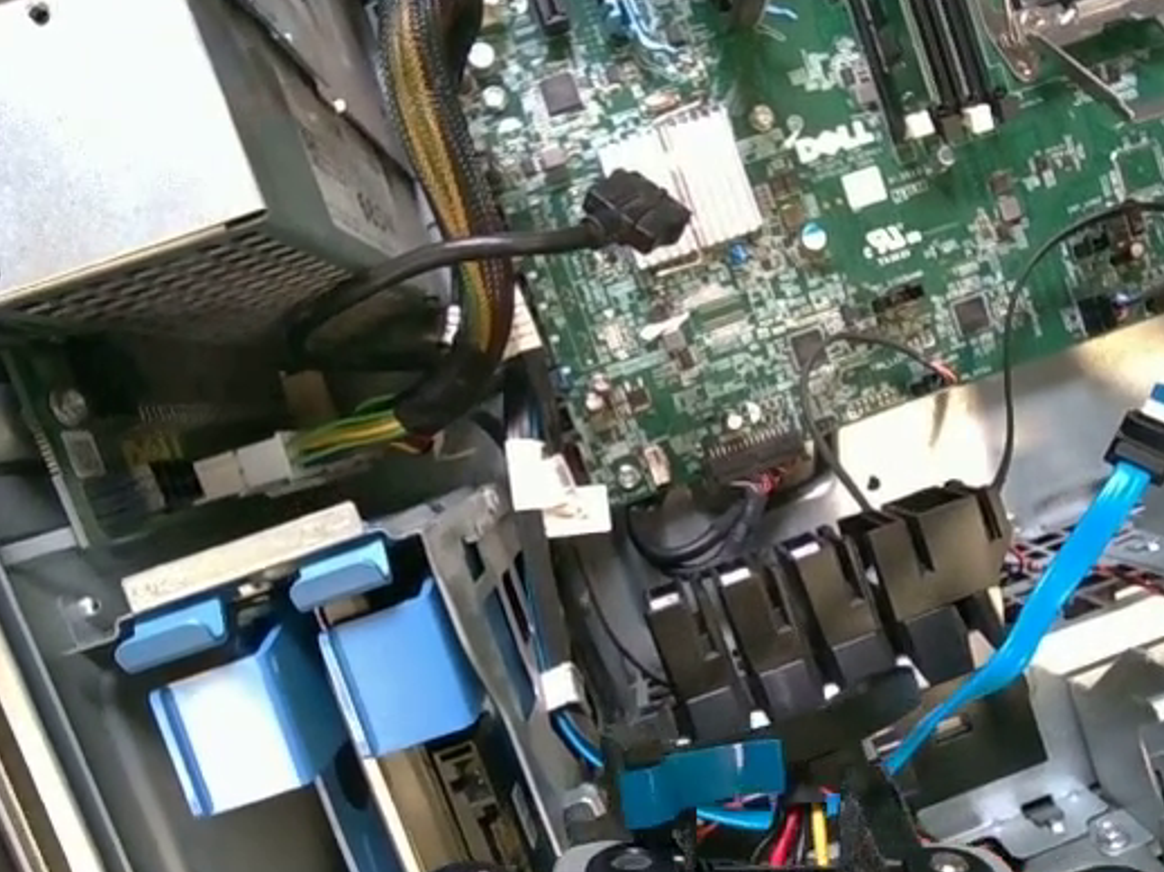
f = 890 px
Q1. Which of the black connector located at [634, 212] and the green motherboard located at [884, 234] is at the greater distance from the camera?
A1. The green motherboard.

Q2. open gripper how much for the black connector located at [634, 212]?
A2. About 0.025m.

